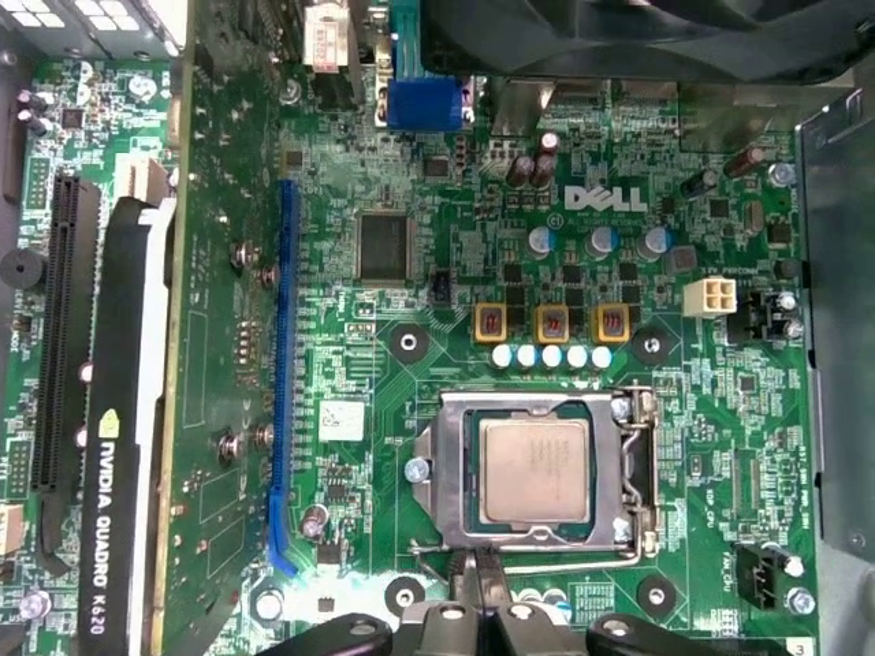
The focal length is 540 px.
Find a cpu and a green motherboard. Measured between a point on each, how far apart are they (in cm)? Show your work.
Cpu: pixel (533, 472), depth ≈ 15.8 cm
Green motherboard: pixel (451, 293), depth ≈ 16.5 cm
Offset in the image plane ≈ 5.8 cm
Depth offset = 16.5 - 15.8 = 0.7 cm
Distance = sqrt(offset in the image plane^2 + depth offset^2) = sqrt(5.8^2 + 0.7^2) = 5.8 cm
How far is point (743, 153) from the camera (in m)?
0.167
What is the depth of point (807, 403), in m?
0.168
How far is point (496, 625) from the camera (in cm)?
9.7
